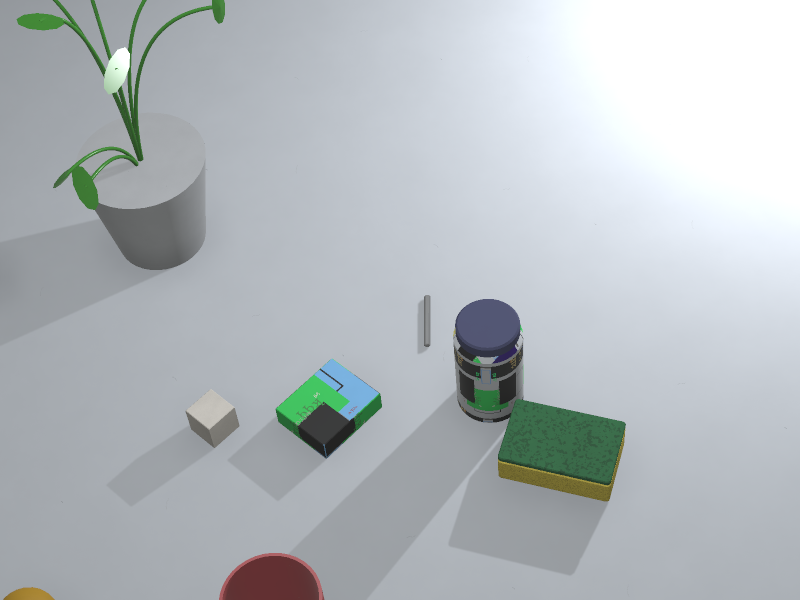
- the box at column 329, row 408 z-depth (feet): 5.2
- viewer distance to the jar at column 488, row 360 (feet): 4.9
- estimated depth of the spot at pixel column 134, row 308 (feet): 5.6
- deeper object, the spot at pixel column 90, row 265 vs the spot at pixel column 124, row 550: spot at pixel column 90, row 265
- the sponge at column 561, row 450 camera depth (feet): 4.9
- measured depth of the spot at pixel column 160, row 393 (feet): 5.3
